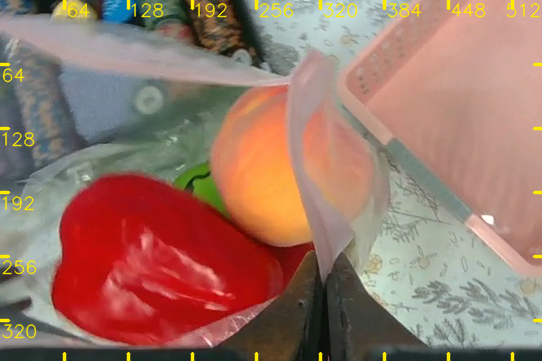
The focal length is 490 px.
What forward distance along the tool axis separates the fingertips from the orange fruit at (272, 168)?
0.059 m or so.
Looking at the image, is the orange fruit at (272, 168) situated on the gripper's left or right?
The answer is left.
